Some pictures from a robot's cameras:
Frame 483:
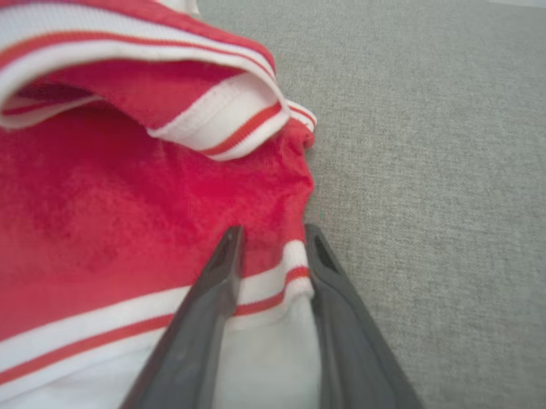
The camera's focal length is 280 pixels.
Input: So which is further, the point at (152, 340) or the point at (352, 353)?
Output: point at (152, 340)
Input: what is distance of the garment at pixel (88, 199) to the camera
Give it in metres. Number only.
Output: 0.115
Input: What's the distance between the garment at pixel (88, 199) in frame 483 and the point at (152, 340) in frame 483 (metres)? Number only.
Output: 0.064
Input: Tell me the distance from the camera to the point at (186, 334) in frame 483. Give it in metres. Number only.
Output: 0.068
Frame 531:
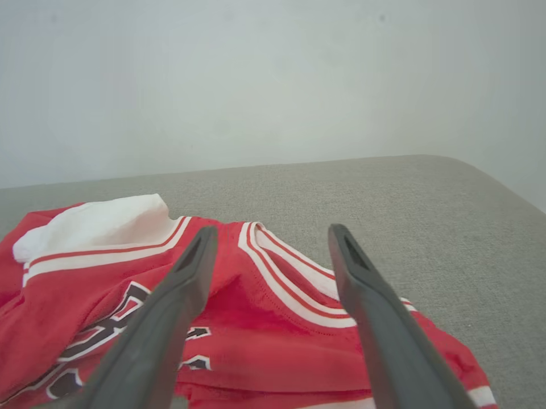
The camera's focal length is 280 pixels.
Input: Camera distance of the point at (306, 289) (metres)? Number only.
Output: 0.201
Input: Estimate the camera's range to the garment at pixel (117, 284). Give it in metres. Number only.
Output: 0.187
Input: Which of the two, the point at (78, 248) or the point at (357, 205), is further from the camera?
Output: point at (357, 205)
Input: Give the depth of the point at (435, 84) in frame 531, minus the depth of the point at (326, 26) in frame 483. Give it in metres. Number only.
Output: 0.360
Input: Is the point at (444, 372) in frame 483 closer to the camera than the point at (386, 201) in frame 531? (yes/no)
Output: Yes
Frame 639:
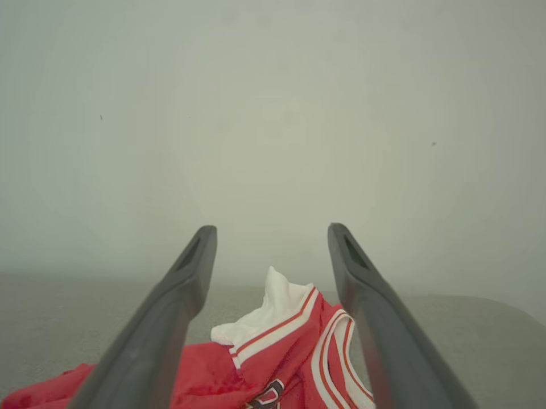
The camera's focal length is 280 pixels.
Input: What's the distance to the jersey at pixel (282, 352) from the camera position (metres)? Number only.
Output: 0.238
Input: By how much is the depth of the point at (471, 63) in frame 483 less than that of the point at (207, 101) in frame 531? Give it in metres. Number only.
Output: 0.410
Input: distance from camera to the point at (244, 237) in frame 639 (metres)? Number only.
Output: 0.532
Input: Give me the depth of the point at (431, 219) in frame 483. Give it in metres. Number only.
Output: 0.104
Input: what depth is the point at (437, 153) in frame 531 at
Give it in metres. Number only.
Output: 0.610
